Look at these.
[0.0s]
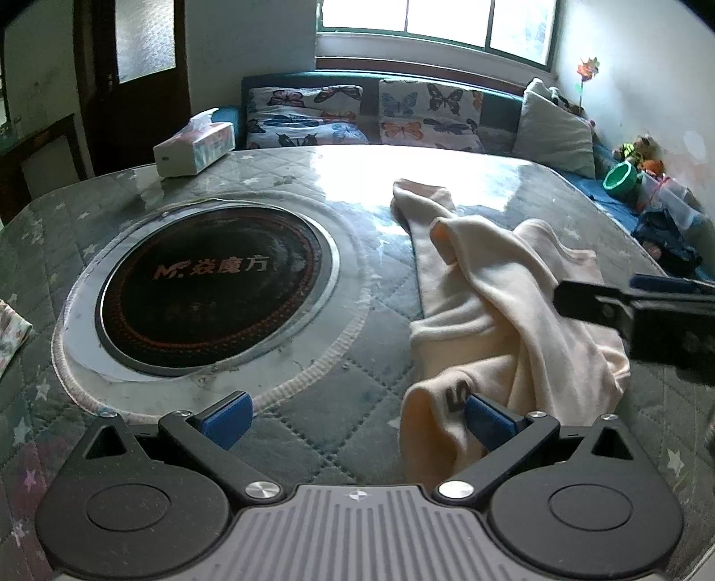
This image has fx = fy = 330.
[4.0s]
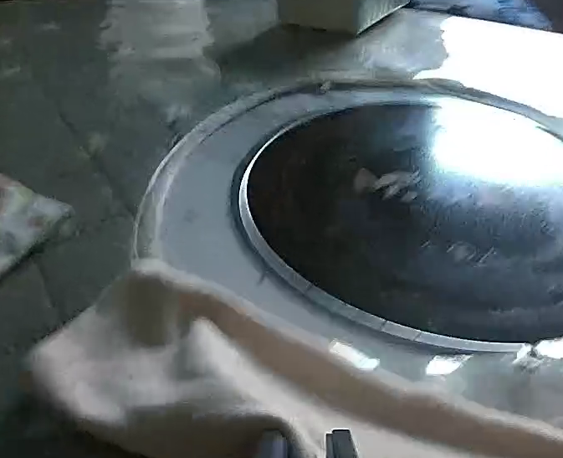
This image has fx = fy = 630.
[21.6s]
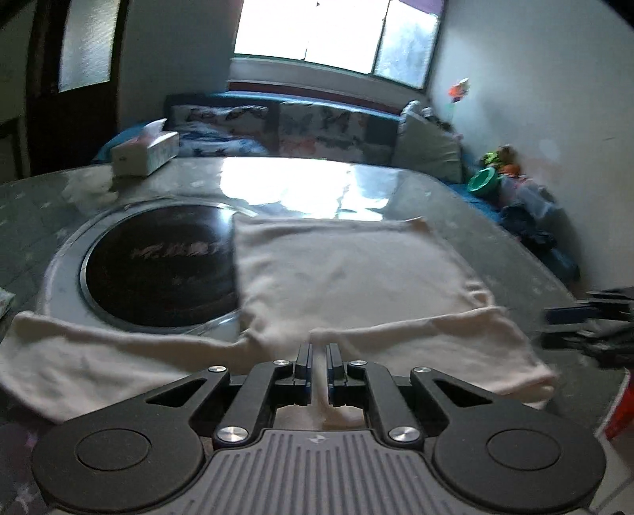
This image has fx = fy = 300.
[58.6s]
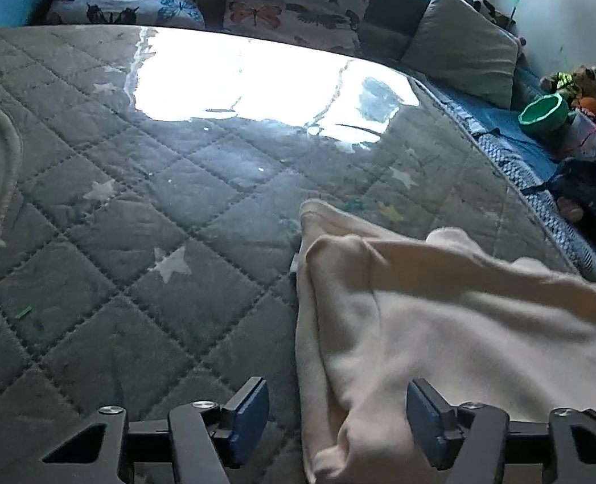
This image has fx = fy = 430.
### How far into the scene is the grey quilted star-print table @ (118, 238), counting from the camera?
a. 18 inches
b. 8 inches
b

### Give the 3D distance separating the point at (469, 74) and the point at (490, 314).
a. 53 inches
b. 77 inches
b

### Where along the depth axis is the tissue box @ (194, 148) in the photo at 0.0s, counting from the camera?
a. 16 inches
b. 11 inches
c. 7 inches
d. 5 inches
a

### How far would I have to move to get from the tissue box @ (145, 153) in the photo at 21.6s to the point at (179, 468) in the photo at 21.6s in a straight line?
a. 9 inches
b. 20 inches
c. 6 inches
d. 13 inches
b

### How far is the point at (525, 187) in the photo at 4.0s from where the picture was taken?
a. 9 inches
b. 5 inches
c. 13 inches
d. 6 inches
c

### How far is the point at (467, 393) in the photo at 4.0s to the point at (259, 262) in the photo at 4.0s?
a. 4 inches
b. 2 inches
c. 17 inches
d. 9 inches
a

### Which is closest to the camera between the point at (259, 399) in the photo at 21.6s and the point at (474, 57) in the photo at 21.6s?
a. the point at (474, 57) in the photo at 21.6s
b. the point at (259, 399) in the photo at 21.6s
b

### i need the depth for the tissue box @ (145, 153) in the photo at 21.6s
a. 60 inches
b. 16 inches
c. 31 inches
b

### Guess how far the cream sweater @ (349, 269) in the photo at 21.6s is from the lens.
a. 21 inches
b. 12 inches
b

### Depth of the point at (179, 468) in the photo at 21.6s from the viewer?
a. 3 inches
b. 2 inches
b

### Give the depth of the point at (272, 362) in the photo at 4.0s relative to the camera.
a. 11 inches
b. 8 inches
b

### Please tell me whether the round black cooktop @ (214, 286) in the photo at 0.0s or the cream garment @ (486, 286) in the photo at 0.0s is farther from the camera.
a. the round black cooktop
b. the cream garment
a

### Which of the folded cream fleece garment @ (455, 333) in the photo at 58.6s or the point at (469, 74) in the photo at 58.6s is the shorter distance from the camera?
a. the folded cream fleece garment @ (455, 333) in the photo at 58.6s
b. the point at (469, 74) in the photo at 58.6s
a

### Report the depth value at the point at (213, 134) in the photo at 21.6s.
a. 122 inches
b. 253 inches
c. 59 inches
c

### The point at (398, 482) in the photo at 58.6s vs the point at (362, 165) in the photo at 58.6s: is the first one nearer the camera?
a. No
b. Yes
b

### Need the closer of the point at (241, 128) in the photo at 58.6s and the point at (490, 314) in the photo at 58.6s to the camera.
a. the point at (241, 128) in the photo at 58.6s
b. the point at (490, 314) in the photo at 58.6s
b

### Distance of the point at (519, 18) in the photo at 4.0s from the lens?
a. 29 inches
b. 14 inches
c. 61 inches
c

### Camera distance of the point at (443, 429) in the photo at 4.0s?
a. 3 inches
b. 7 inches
b

